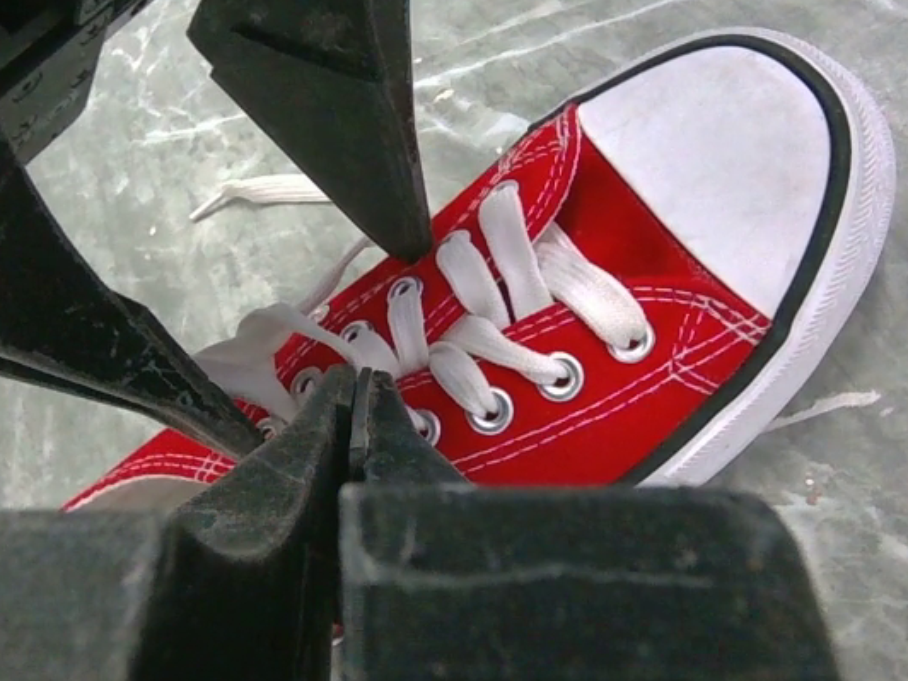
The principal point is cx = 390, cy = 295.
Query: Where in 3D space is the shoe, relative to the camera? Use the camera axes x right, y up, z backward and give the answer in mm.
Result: (43, -9, -151)
